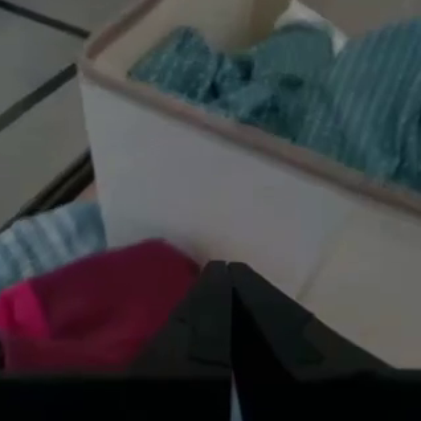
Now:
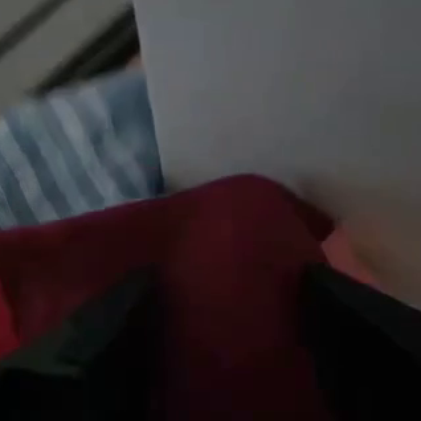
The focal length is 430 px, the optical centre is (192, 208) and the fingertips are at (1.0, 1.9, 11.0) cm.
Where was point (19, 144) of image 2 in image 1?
[21, 246]
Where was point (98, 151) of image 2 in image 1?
[70, 250]
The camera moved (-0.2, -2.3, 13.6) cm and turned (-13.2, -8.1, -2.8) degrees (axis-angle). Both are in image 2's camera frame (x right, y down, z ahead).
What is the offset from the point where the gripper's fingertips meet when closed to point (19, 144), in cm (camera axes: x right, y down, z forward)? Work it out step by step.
Match in image 1: (21, 246)
Lens distortion: small
Corrected for the turn = (21, 246) rotated by (13.2, 8.1, 2.8) degrees = (88, 140)
Shift in x = 88 − 19 = 69 px
Pixels from centre = 88 − 192 = -104 px
Depth = (focal length × move right − pixels from centre × move ahead) / shift = (430 × (-0.2) − (-104) × 13.6) / 69 = (-86 − (-1414.4)) / 69 = 1328.4 / 69 = 19.3 cm
Right of the camera = (x − centre x) × depth / focal length = (19 − 192) × 19.3 / 430 = -7.8 cm
Down from the camera = (y − centre y) × depth / focal length = (144 − 208) × 19.3 / 430 = -2.9 cm
From the fingertips = (right, down, depth) − fingertips = (-7.8, -2.9, 19.3) − (1.0, 1.9, 11.0) = (-8.8, -4.8, 8.3) cm
Between the fingers? no
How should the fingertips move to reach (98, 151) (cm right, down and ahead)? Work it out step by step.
Match in image 1: (70, 250)
Lens distortion: small
Corrected for the turn = (70, 250) rotated by (13.2, 8.1, 2.8) degrees = (134, 146)
Shift in x = 134 − 98 = 36 px
Pixels from centre = 134 − 192 = -58 px
Depth = (focal length × move right − pixels from centre × move ahead) / shift = (430 × (-0.2) − (-58) × 13.6) / 36 = (-86 − (-788.8)) / 36 = 702.8 / 36 = 19.5 cm
Right of the camera = (x − centre x) × depth / focal length = (98 − 192) × 19.5 / 430 = -4.3 cm
Down from the camera = (y − centre y) × depth / focal length = (151 − 208) × 19.5 / 430 = -2.6 cm
From the fingertips = (right, down, depth) − fingertips = (-4.3, -2.6, 19.5) − (1.0, 1.9, 11.0) = (-5.3, -4.5, 8.5) cm
Between the fingers? no
